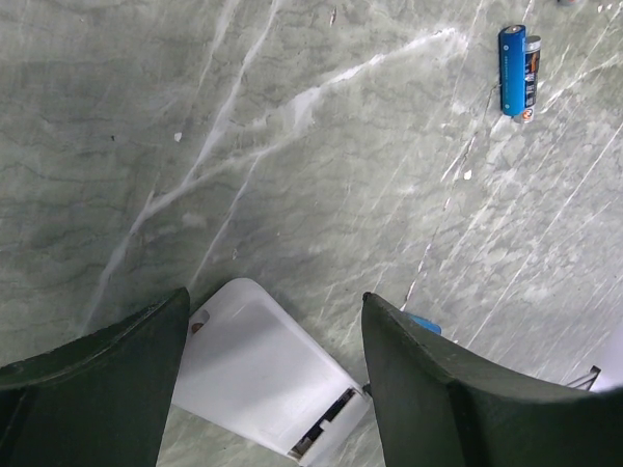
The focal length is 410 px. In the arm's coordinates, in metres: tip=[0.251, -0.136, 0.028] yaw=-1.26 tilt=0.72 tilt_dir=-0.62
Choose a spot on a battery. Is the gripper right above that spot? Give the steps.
Battery: at (513, 36)
Going straight down, the gripper lands at: (259, 287)
Offset right in the picture ≈ 0.137 m
Offset up in the picture ≈ 0.088 m
Picture right, in the arm's axes = (cos(yaw), sin(yaw)) = (cos(-1.26), sin(-1.26)) = (0.306, -0.952)
Picture up, in the arm's axes = (-sin(yaw), cos(yaw)) = (0.952, 0.306)
Move = offset right × picture right + offset up × picture up = 0.137 × (0.306, -0.952) + 0.088 × (0.952, 0.306) = (0.126, -0.103) m
Goal = tip + move = (0.251, -0.136) + (0.126, -0.103) = (0.377, -0.239) m
Length of the move = √(0.126² + (-0.103)²) = 0.163 m
Lined up (within 0.02 m)? 0.163 ≥ 0.02, so no
